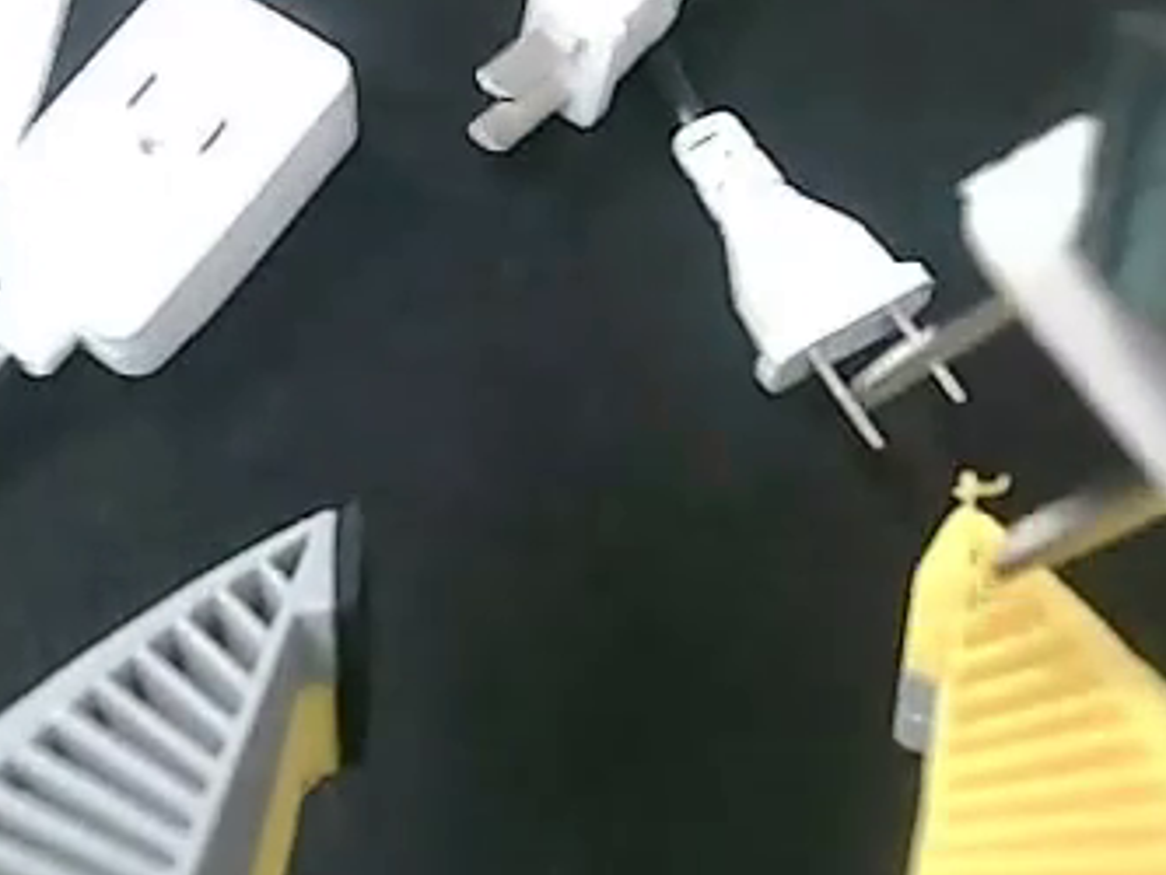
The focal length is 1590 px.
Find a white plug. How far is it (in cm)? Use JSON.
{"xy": [180, 152], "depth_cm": 20.6}
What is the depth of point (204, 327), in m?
0.22
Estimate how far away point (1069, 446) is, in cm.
21.5
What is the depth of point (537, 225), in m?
0.23
